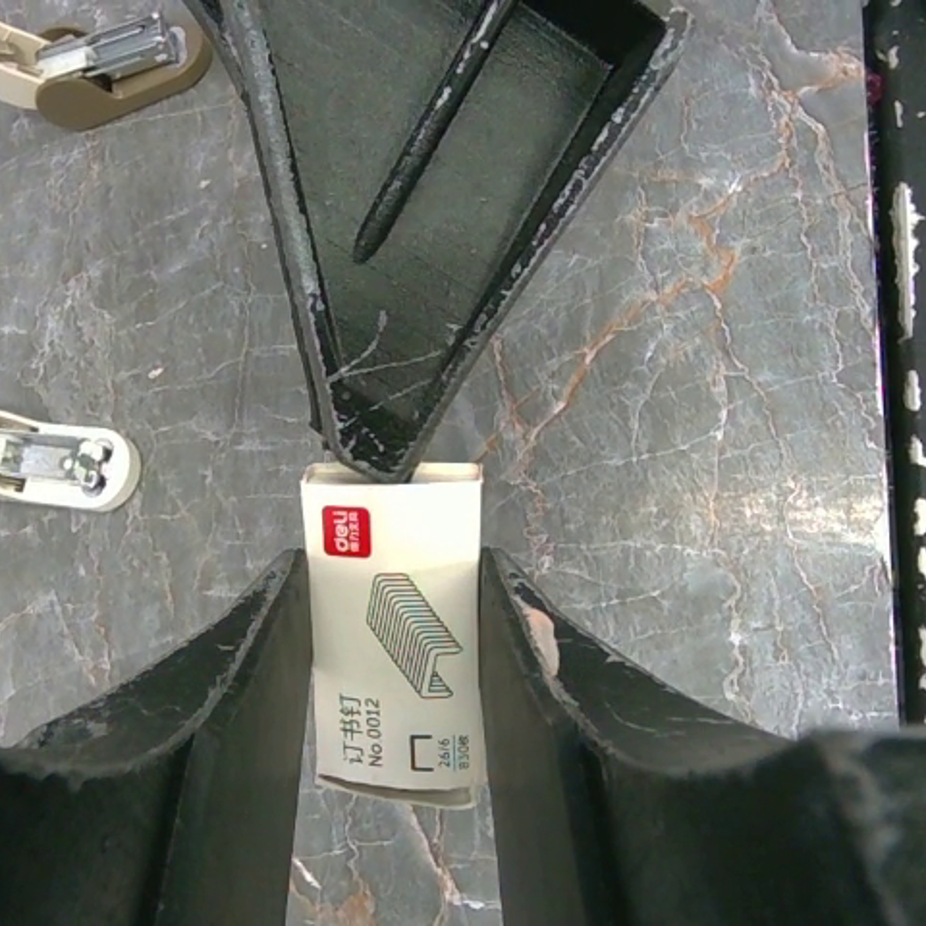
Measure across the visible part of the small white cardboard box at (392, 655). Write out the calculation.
Actual span ≈ 5.4 cm
Opposite edges: (391, 484), (393, 797)
Span in pixels = √((393 − 391)² + (797 − 484)²) = 313 px
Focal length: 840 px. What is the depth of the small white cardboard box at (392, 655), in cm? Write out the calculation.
Depth = focal length × actual span / span in pixels = 840 × 5.4 / 313 = 14.5 cm
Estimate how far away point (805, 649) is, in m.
0.212
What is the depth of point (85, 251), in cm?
30.9
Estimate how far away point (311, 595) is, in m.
0.140
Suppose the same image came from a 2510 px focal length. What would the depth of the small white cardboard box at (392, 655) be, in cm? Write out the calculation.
Depth = focal length × actual span / span in pixels = 2510 × 5.4 / 313 = 43.3 cm
